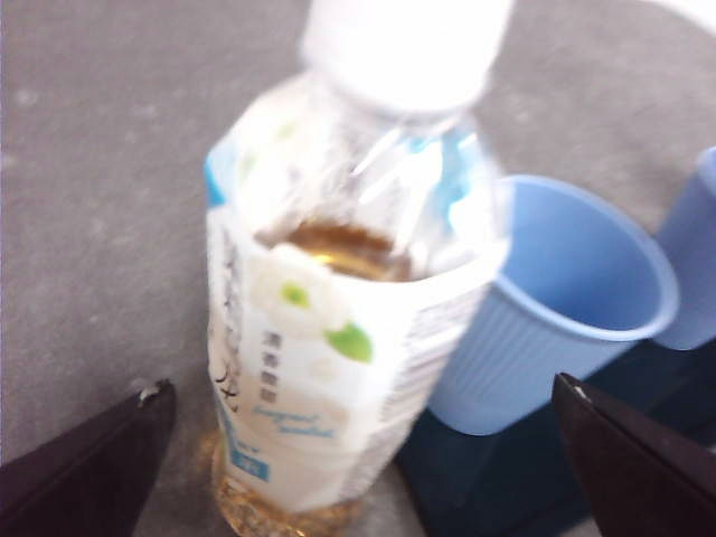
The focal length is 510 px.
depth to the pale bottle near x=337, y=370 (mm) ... 107
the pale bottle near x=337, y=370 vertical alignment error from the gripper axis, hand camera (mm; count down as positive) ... -13
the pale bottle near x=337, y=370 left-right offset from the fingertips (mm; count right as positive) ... -7
